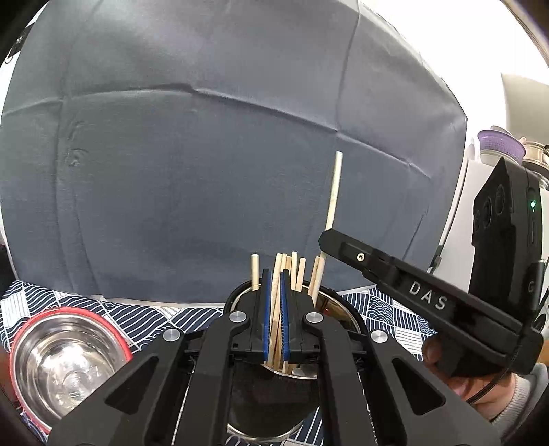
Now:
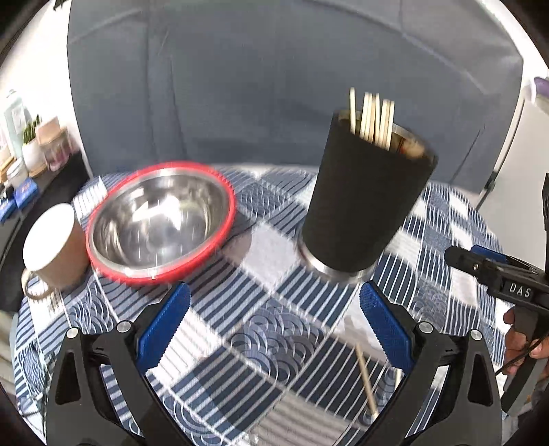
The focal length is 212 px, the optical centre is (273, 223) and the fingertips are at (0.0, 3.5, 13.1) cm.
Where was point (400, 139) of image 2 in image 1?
[324, 298]
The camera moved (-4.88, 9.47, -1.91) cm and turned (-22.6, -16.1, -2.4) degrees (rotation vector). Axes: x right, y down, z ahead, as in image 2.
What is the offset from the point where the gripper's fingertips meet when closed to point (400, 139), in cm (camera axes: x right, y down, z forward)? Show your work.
Match in image 1: (324, 298)
Lens distortion: too large to triangulate
Depth by eye ≈ 19.0 cm
Right of the camera ≈ 14.0 cm
Down from the camera ≈ -9.3 cm
Offset = (right, down, depth) - fingertips = (14.0, -9.3, 19.0) - (0.0, 3.5, 13.1) = (14.0, -12.8, 5.9) cm
If I closed now, would that point be between the fingertips? no
